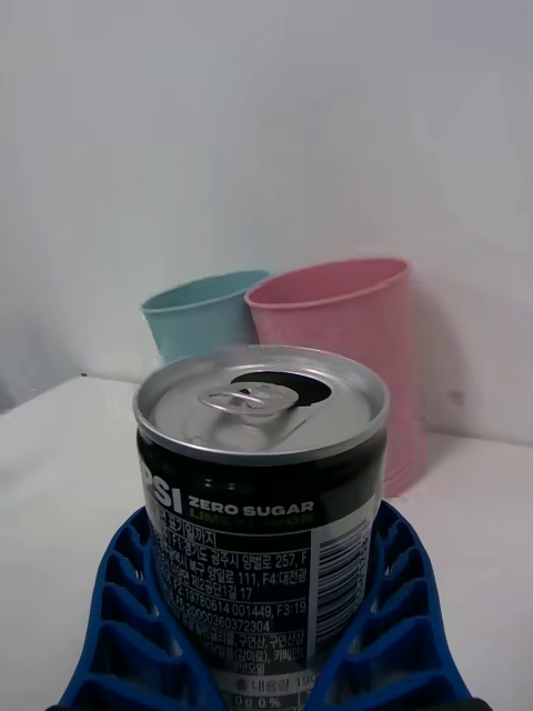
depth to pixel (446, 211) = 420 mm
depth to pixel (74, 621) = 389 mm
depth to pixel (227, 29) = 471 mm
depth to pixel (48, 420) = 851 mm
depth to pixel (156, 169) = 626 mm
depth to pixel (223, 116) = 520 mm
